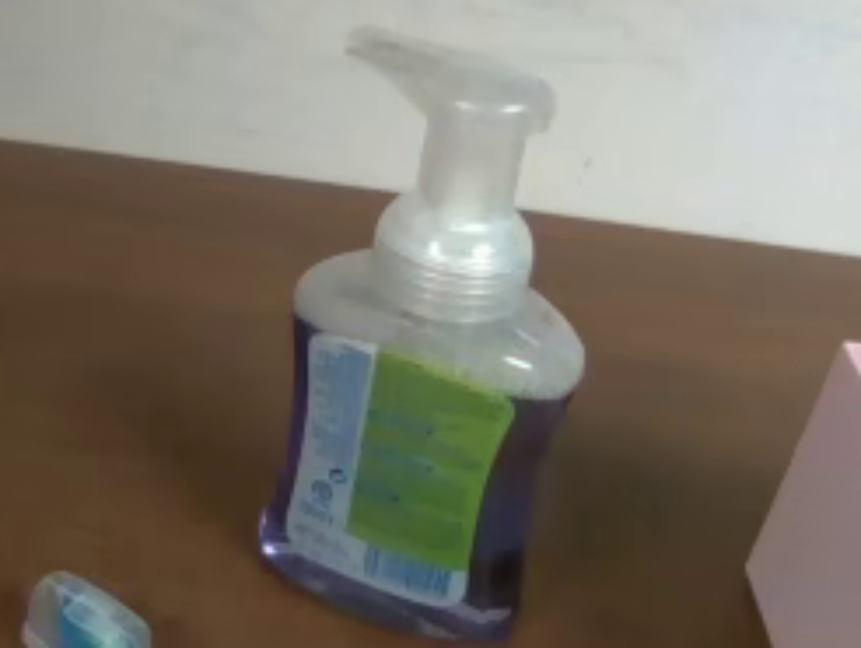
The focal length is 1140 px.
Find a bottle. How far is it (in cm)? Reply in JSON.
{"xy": [439, 359], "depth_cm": 29.2}
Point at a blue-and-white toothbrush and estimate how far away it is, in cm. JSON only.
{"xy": [89, 646], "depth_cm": 29.9}
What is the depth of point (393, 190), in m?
0.637
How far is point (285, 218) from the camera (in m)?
0.585
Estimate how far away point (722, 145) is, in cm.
61.8
